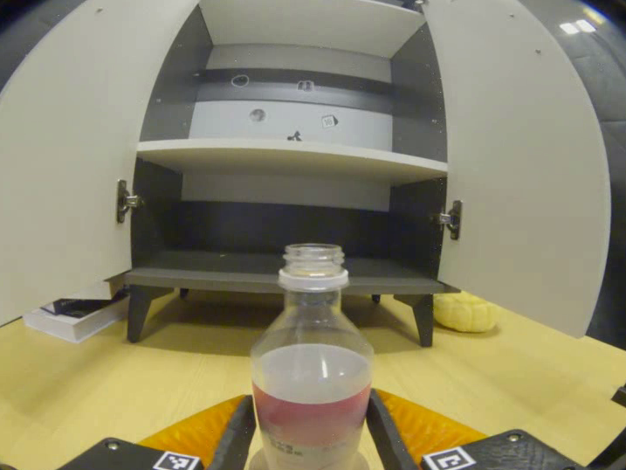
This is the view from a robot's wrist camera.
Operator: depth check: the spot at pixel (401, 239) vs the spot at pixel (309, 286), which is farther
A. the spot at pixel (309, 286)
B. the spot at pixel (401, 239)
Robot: B
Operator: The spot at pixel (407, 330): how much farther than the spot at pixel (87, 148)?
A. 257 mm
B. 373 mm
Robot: A
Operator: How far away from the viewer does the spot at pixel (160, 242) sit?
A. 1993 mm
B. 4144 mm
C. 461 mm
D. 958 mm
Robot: C
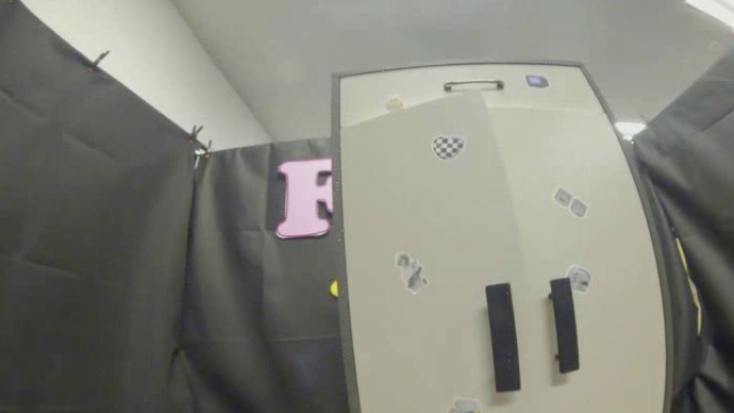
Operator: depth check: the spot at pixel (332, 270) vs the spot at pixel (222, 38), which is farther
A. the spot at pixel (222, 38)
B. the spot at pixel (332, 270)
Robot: A
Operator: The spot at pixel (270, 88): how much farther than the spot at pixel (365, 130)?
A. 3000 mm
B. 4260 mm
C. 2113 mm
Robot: C
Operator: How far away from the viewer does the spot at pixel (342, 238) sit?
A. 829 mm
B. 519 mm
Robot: B
